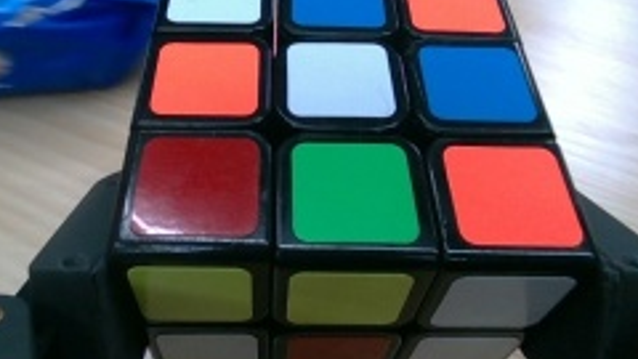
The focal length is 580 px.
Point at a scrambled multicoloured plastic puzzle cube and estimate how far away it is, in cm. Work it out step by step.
Location: (352, 243)
Endpoints: (123, 184), (570, 184)
Size in pixels = 570 - 123 = 447 px
Real size ~ 5.7 cm
Distance from the camera = focal length * real size / size in pixels = 580 * 5.7 / 447 = 7.4 cm
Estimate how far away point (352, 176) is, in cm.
7.3
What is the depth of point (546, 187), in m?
0.074
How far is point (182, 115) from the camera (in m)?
0.078
